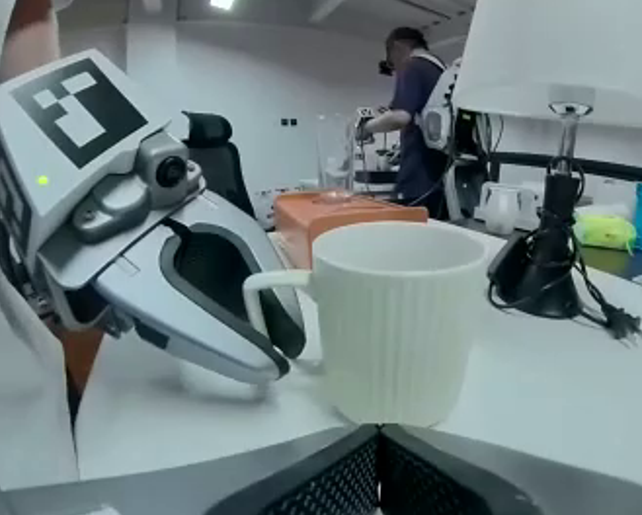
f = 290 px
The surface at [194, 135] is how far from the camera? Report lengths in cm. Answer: 142.3
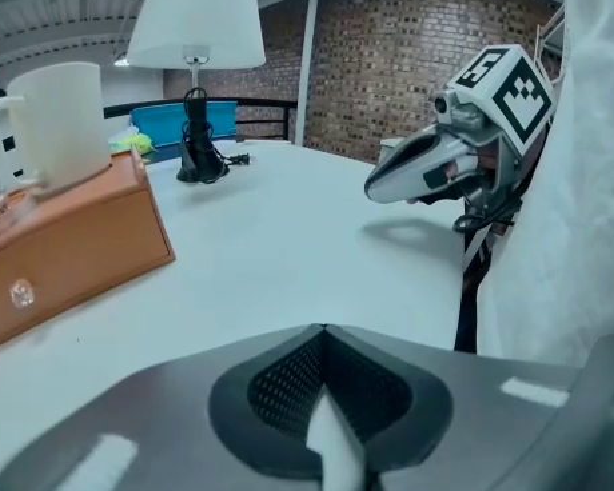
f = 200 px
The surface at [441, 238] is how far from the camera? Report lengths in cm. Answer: 21.4
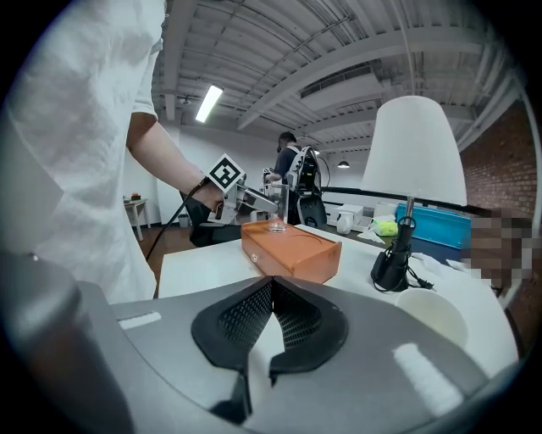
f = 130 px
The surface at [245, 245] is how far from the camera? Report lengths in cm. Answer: 36.1
